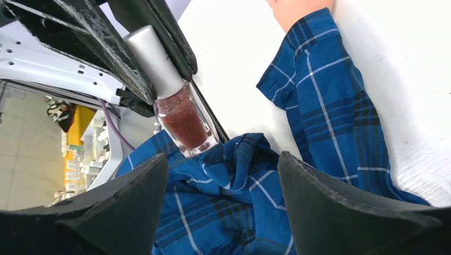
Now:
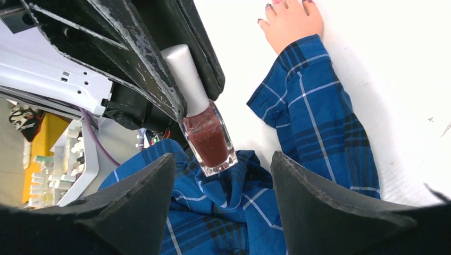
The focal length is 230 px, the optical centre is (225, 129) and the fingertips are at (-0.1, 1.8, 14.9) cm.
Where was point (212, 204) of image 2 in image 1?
[219, 186]
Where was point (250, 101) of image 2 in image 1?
[259, 83]
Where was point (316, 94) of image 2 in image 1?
[323, 73]
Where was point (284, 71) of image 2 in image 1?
[292, 50]
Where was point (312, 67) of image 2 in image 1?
[320, 43]
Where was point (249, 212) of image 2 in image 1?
[255, 194]
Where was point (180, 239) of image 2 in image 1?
[190, 219]
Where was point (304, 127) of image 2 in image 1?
[311, 107]
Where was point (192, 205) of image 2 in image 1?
[202, 187]
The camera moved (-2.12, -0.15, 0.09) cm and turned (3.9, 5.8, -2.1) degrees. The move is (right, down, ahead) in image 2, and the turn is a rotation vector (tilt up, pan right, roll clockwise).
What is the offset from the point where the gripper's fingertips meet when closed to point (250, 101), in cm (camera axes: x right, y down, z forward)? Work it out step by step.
Same point in image 1: (259, 83)
Lens distortion: small
With the camera's turn undone = (259, 83) rotated by (-3.9, -5.8, 2.1) degrees = (237, 100)
Disparity in x = 237 - 250 = -13 px
Pixels from centre = 237 - 225 = 12 px
Depth = (focal length · move right - pixels from centre · move ahead) / disparity = (230 · (-2.12) - 12 · 0.09) / (-13) = (-487.6 - 1.08) / (-13) = -488.68 / (-13) = 37.6 cm
Right of the camera = (x - centre x) · depth / focal length = (250 - 225) · 37.6 / 230 = 4.1 cm
Down from the camera = (y - centre y) · depth / focal length = (101 - 129) · 37.6 / 230 = -4.6 cm
Offset = (right, down, depth) - fingertips = (4.1, -4.6, 37.6) - (-0.1, 1.8, 14.9) = (4.2, -6.4, 22.7) cm
If I closed now, would that point be between the fingertips? no
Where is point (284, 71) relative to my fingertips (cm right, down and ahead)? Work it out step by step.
Same point in image 1: (292, 50)
Lens distortion: small
With the camera's turn undone = (292, 50) rotated by (-3.9, -5.8, 2.1) degrees = (269, 71)
Disparity in x = 269 - 284 = -15 px
Pixels from centre = 269 - 225 = 44 px
Depth = (focal length · move right - pixels from centre · move ahead) / disparity = (230 · (-2.12) - 44 · 0.09) / (-15) = (-487.6 - 3.96) / (-15) = -491.56 / (-15) = 32.8 cm
Right of the camera = (x - centre x) · depth / focal length = (284 - 225) · 32.8 / 230 = 8.4 cm
Down from the camera = (y - centre y) · depth / focal length = (71 - 129) · 32.8 / 230 = -8.3 cm
Offset = (right, down, depth) - fingertips = (8.4, -8.3, 32.8) - (-0.1, 1.8, 14.9) = (8.5, -10.1, 17.9) cm
If I closed now, would that point be between the fingertips? no
